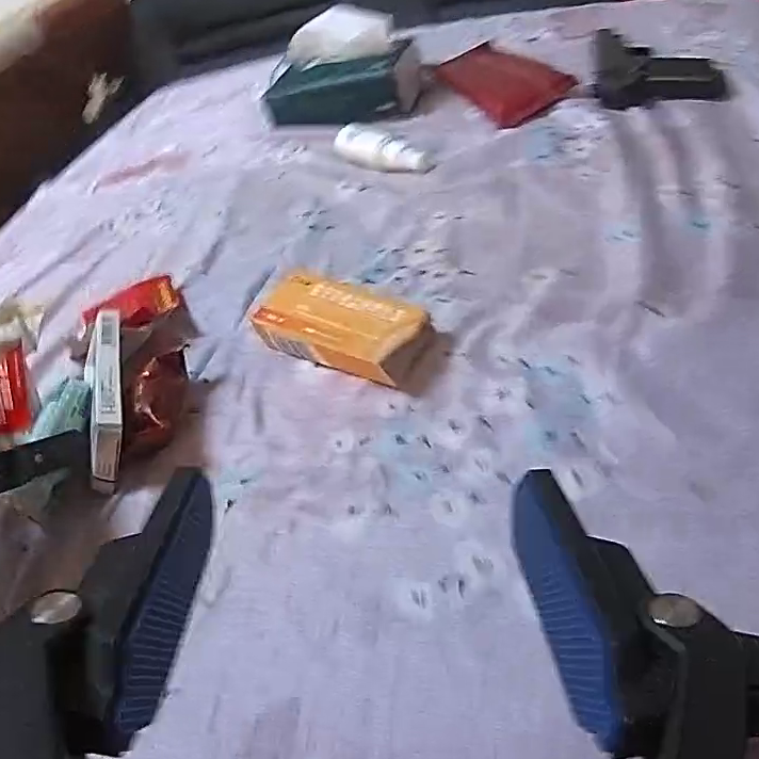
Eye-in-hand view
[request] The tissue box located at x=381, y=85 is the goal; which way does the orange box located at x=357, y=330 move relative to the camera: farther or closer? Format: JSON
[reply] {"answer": "farther"}
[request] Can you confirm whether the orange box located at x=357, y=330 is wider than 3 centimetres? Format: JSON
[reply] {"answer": true}
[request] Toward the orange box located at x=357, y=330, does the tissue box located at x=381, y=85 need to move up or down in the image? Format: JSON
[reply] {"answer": "down"}
